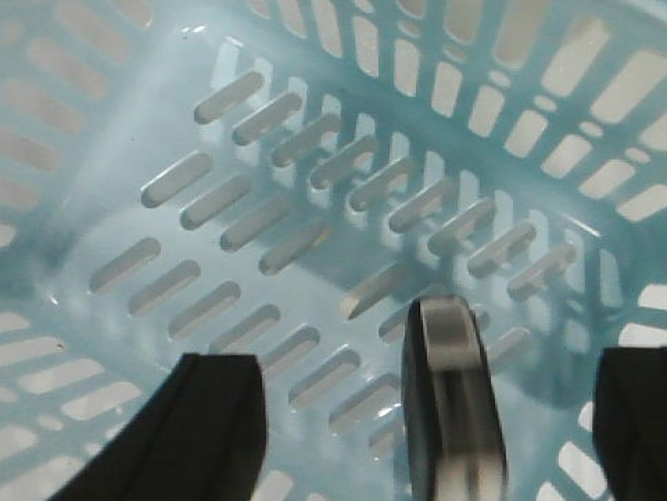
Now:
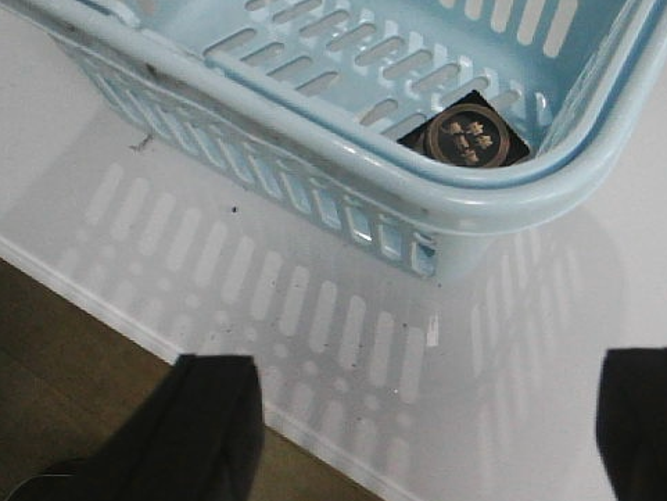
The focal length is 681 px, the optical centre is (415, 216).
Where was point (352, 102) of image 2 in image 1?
[347, 272]
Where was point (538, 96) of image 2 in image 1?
[603, 255]
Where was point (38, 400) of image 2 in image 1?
hidden
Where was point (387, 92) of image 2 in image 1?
[396, 254]
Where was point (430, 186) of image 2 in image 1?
out of view
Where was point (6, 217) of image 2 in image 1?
out of view
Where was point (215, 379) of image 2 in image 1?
on the gripper
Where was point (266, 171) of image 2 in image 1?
hidden
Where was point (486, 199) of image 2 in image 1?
out of view
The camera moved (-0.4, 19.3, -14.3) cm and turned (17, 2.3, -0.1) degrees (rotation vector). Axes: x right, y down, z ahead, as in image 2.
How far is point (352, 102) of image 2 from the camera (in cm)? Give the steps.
Match in image 1: (347, 272)
Lens distortion: small
Without the rotation = (347, 272) rotated by (-17, -2.3, 0.1) degrees = (313, 488)
Disparity in y = 488 - 102 = 386 px
Pixels from centre = 488 - 216 = 272 px
Depth = (focal length * move down - pixels from centre * move ahead) / disparity = (681 * 19.3 - 272 * (-14.3)) / 386 = (13143.3 - (-3889.6)) / 386 = 17032.9 / 386 = 44.1 cm
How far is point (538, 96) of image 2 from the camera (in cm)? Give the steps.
Match in image 1: (603, 255)
Lens distortion: small
Without the rotation = (603, 255) rotated by (-17, -2.3, 0.1) degrees = (584, 466)
Disparity in y = 466 - 96 = 370 px
Pixels from centre = 466 - 216 = 250 px
Depth = (focal length * move down - pixels from centre * move ahead) / disparity = (681 * 19.3 - 250 * (-14.3)) / 370 = (13143.3 - (-3575)) / 370 = 16718.3 / 370 = 45.2 cm
